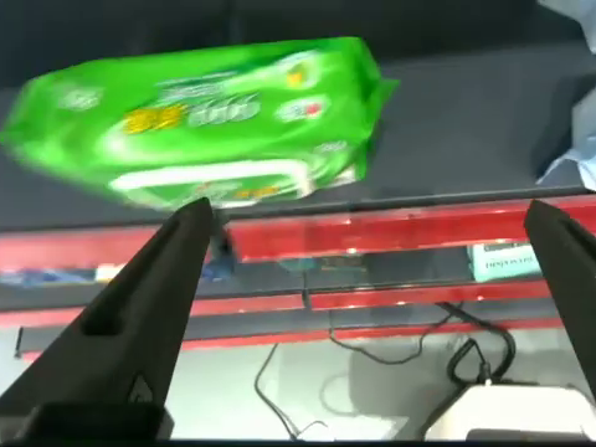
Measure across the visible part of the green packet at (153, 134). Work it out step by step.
True span ≈ 21.4 cm
Opposite edges: (11, 148), (379, 112)
Apparent span = √((379 - 11)² + (148 - 112)²) = 370 px
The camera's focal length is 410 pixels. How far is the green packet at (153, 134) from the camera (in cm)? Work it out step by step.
Depth = focal length × true span / apparent span = 410 × 21.4 / 370 = 23.7 cm
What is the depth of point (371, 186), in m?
0.314
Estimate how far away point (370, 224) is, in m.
0.312
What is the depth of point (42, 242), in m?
0.319
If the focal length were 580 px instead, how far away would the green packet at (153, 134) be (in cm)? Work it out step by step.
Depth = focal length × true span / apparent span = 580 × 21.4 / 370 = 33.5 cm
